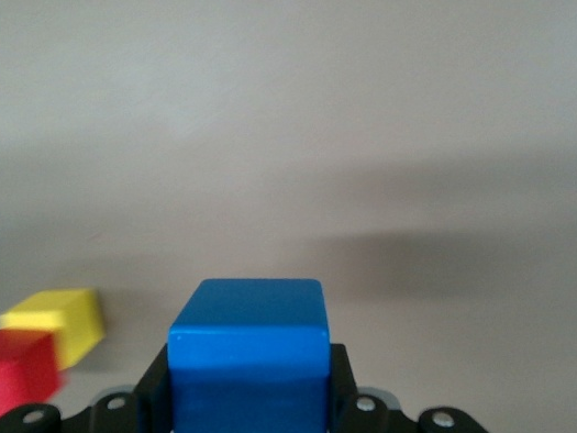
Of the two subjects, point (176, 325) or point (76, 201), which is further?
point (76, 201)

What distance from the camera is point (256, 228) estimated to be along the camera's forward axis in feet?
1.13

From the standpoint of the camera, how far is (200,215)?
34.6cm

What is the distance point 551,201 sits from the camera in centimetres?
32.0

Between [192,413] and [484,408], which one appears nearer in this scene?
[192,413]

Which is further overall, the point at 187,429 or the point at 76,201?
the point at 76,201

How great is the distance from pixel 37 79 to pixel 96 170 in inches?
3.26

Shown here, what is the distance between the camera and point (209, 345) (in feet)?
0.42

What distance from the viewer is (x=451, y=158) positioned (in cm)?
31.9

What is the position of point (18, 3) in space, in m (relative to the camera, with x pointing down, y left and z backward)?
(-0.162, 0.206, -0.317)

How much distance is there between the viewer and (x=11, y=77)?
0.33 metres

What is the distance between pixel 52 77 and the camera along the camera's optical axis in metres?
0.33

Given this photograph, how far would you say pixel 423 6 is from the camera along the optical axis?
29.6 centimetres

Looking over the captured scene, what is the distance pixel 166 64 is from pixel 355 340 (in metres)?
0.27

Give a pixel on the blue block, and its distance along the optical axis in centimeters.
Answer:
(250, 381), 13.1 centimeters

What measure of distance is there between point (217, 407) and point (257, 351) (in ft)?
0.07

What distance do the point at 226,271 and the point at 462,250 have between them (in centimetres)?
19.0

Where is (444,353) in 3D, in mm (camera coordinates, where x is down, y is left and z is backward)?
(115, -131, -357)
